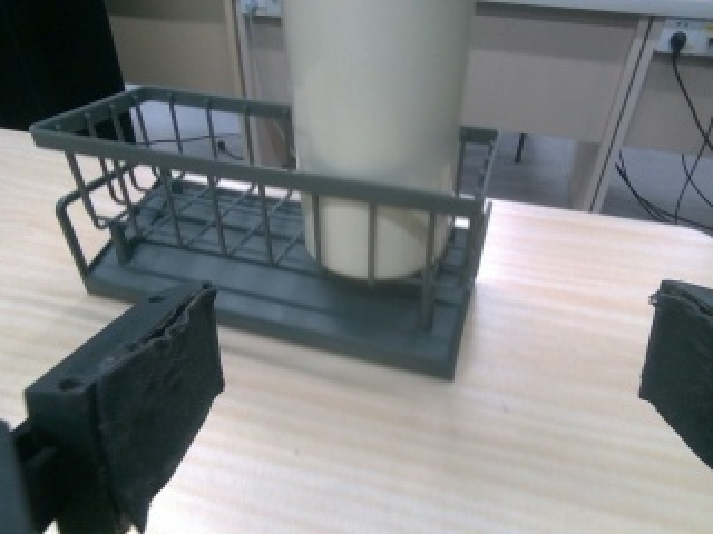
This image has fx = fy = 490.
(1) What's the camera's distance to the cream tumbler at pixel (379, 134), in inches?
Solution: 7.8in
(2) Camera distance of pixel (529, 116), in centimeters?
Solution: 146.0cm
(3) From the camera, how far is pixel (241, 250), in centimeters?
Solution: 30.2cm
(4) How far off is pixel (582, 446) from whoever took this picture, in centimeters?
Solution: 21.7cm
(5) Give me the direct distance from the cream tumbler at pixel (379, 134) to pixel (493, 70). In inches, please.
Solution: 54.3in
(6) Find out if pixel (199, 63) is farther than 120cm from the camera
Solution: yes
